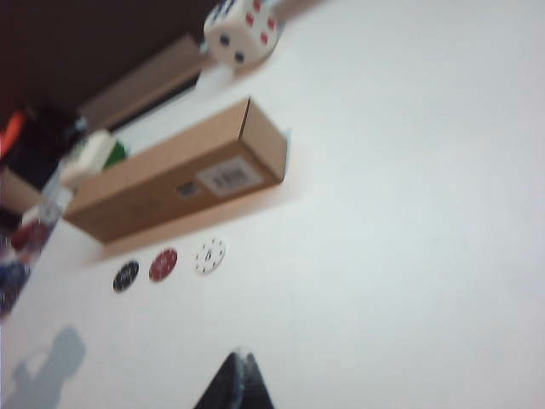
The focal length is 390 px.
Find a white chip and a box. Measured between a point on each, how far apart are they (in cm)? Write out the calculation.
White chip: pixel (210, 256), depth ≈ 37.2 cm
Box: pixel (171, 182), depth ≈ 40.1 cm
Gap in the image plane ≈ 8.6 cm
Depth gap = 40.1 − 37.2 = 2.9 cm
Total distance = √(gap in the image plane² + depth gap²) = √(8.6² + 2.9²) = 9.1 cm
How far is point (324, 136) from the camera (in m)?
0.382
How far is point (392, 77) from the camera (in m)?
0.374
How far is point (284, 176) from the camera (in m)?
0.381
